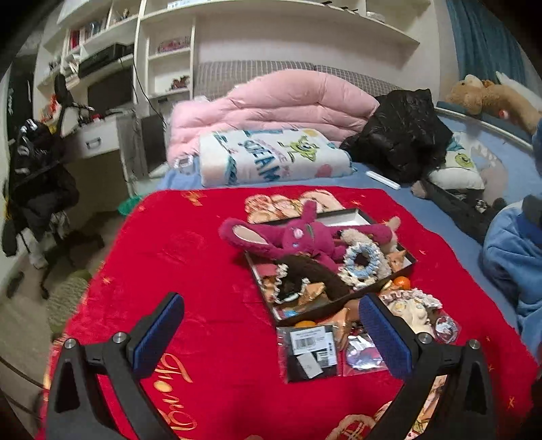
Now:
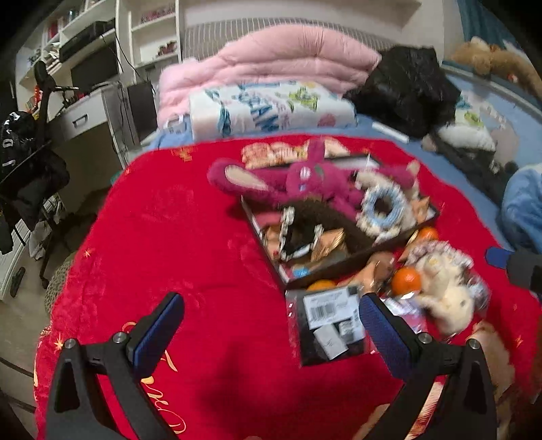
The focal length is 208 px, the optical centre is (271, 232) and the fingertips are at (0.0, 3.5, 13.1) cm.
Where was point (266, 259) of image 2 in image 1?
[263, 302]
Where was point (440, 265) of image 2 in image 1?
[405, 309]
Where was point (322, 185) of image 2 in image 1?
[312, 242]
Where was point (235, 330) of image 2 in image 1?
[237, 354]
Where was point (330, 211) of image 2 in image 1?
[316, 266]
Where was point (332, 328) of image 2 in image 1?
[311, 355]
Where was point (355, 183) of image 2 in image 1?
[340, 240]
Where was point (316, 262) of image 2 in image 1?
[302, 306]
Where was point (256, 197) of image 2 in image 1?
[258, 251]
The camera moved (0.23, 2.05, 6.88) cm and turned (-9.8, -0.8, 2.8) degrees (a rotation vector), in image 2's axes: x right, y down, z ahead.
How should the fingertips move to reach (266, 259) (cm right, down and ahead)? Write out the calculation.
In image 1: (263, 302)
Lens distortion: small
Without the rotation = (263, 302) rotated by (9.8, 0.8, -2.8) degrees = (269, 264)
Disparity in y = 264 - 259 = 5 px, too small to triangulate
Estimated depth ≈ 22.5 cm
Right of the camera = (x - centre x) · depth / focal length = (266 - 271) · 22.5 / 208 = -0.5 cm
Down from the camera = (y - centre y) · depth / focal length = (259 - 232) · 22.5 / 208 = 2.9 cm
Offset = (right, down, depth) - fingertips = (-0.5, 2.9, 22.5) - (0.0, 3.5, 13.1) = (-0.5, -0.6, 9.4) cm
Between the fingers? no
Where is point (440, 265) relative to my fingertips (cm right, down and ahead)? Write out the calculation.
In image 1: (405, 309)
Lens distortion: too large to triangulate
Estimated depth ≈ 17.3 cm
Right of the camera ≈ 19.0 cm
Down from the camera ≈ 3.7 cm
Offset = (right, down, depth) - fingertips = (19.0, 3.7, 17.3) - (0.0, 3.5, 13.1) = (19.0, 0.2, 4.2) cm
Between the fingers? no
